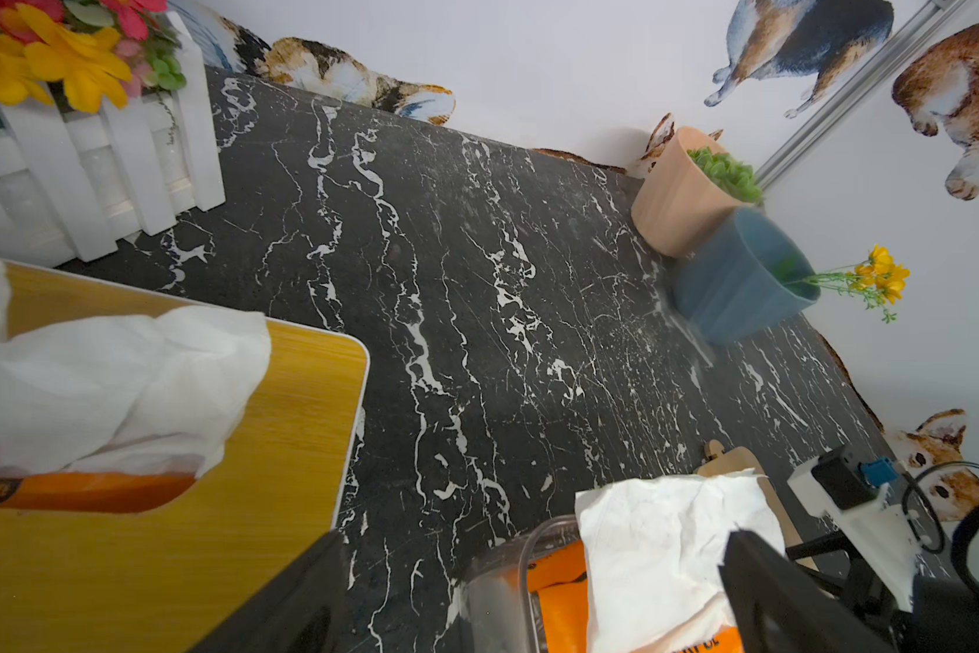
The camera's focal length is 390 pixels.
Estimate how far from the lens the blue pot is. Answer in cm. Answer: 44
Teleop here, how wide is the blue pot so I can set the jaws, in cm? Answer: 16
